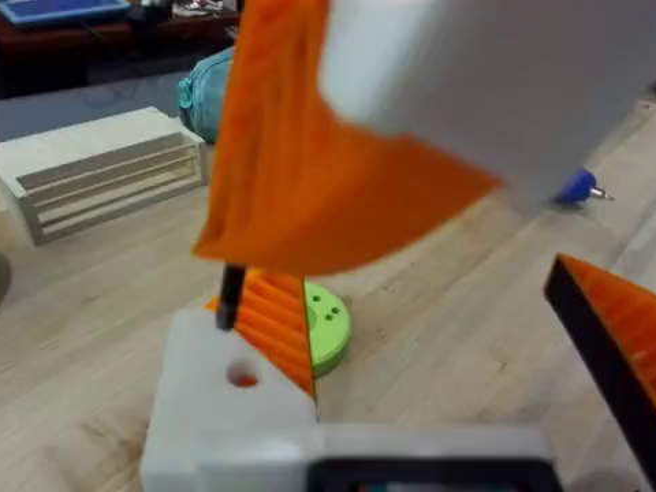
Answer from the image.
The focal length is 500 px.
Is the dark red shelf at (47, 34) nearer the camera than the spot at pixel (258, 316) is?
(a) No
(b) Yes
a
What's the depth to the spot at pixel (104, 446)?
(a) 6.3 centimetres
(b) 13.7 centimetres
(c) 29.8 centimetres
c
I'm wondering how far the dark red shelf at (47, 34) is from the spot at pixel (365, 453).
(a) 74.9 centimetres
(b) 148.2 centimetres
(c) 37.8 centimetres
b
